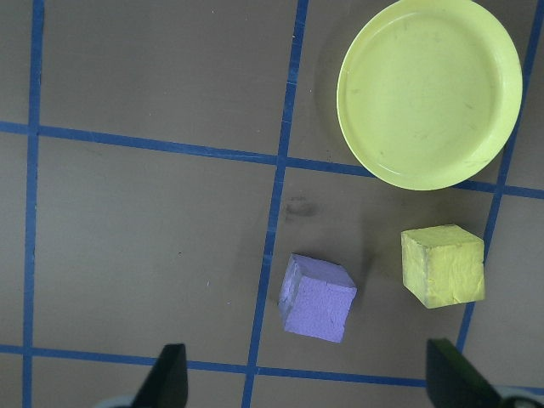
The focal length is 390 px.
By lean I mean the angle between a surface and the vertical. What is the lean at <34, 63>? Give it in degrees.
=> 90 degrees
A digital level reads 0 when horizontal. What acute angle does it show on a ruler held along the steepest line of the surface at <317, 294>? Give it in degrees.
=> 2 degrees
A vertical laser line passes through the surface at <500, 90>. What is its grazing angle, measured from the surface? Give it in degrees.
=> 57 degrees
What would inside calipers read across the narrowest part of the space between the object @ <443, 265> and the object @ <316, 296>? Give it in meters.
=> 0.066 m
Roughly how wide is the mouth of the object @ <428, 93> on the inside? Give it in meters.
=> 0.174 m
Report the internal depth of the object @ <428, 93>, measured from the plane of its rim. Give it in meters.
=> 0.016 m
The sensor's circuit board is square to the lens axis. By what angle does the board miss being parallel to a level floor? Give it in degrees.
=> 12 degrees
